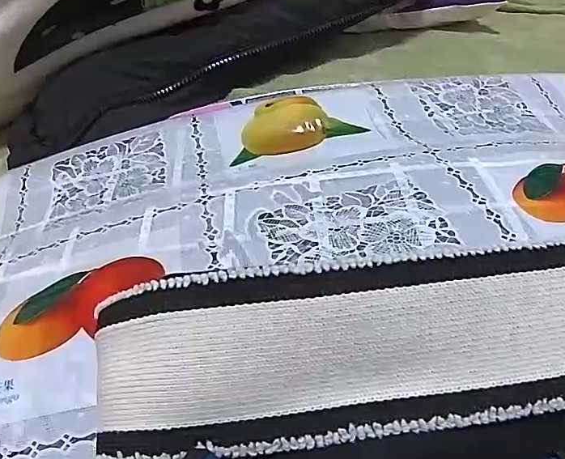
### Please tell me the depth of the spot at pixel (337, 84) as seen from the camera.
39.1 cm

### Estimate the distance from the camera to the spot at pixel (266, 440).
10.5 cm

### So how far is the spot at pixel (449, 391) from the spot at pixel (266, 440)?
4.3 cm

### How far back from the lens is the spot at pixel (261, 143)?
30.0 cm

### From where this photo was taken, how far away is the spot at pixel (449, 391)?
10.2 cm

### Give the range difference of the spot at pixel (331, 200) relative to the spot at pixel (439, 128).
-6.1 cm

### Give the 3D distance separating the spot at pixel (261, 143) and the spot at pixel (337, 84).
12.4 cm

